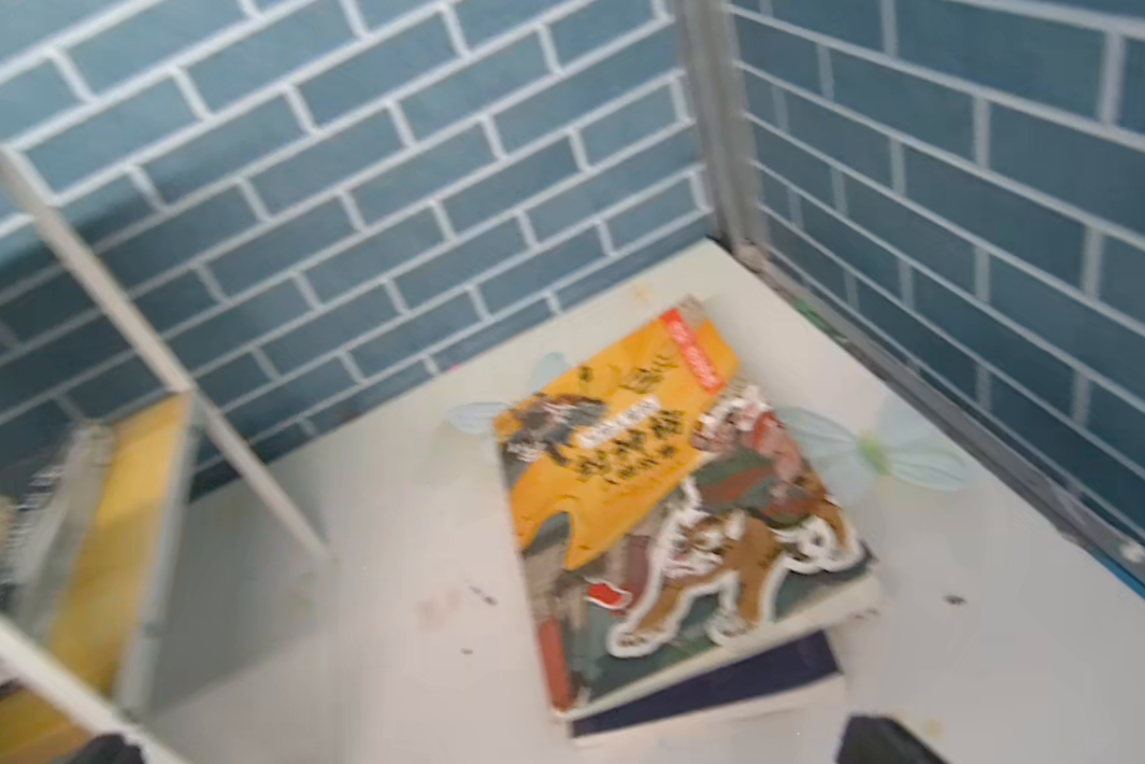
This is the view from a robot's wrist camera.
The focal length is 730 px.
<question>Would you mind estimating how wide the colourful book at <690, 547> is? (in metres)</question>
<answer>0.171m</answer>
